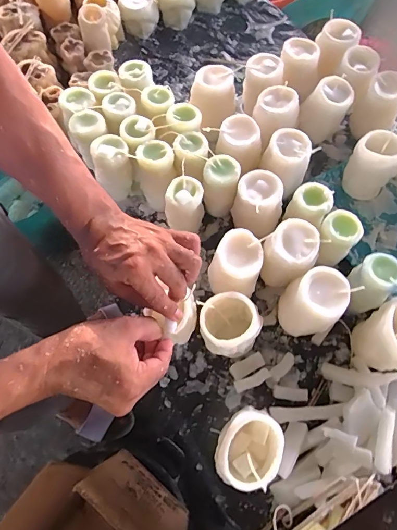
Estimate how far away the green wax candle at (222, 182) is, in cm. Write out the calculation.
Edge pixels: (226, 155), (211, 215)
Physical size ≈ 9.5 cm
Apparent size = √((226 − 211)² + (215 − 155)²) = 62 px
Focal length ≈ 360 px
Distance = focal length × physical size ÷ apparent size = 360 × 9.5 ÷ 62 = 55.2 cm
